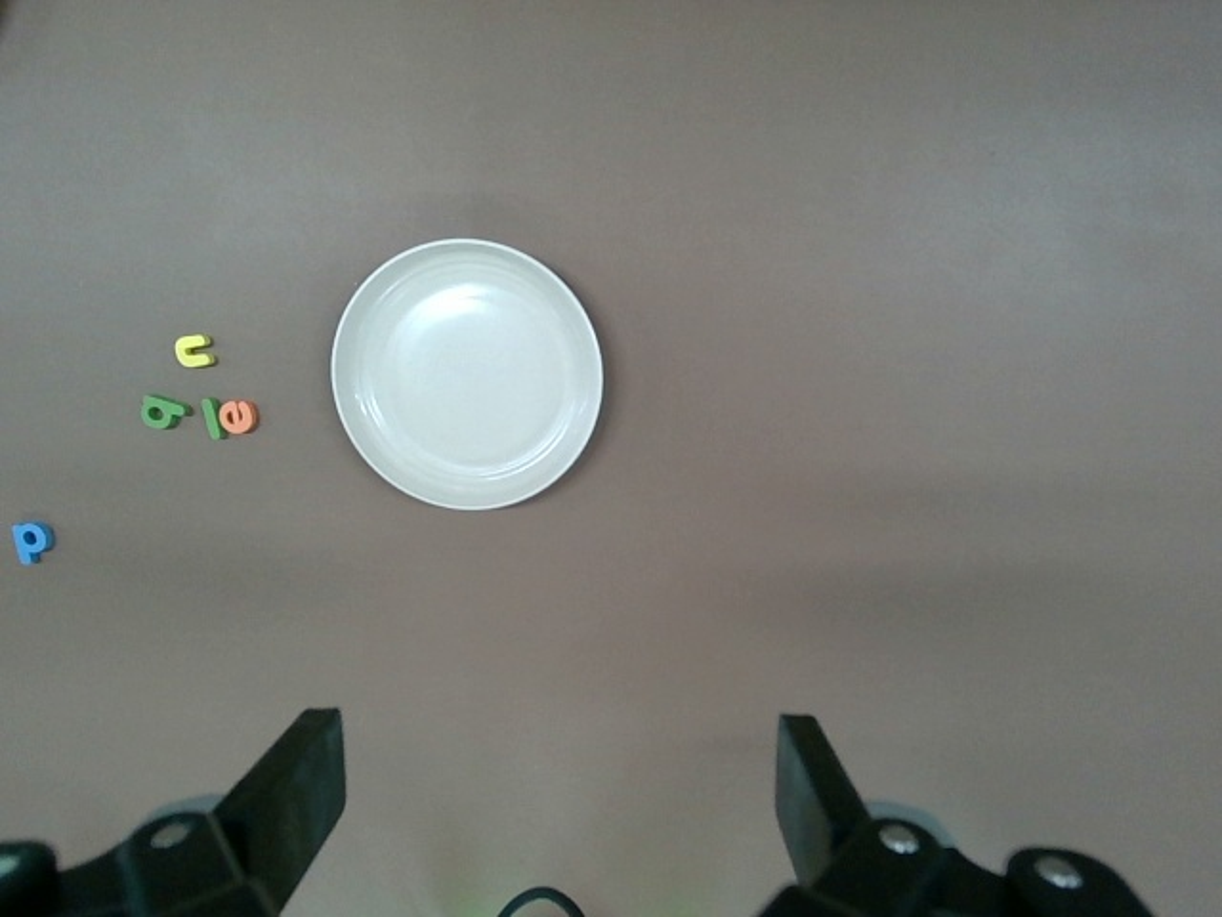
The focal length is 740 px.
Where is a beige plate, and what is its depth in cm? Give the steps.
Position in the image: (468, 373)
Endpoints: (331, 375), (604, 375)
Size in pixels = 604 - 331 = 273 px
Real size ≈ 20.1 cm
Distance from the camera = focal length × real size / size in pixels = 740 × 20.1 / 273 = 54.5 cm
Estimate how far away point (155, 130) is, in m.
0.53
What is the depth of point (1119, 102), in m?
0.52
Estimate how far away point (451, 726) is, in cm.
62.2
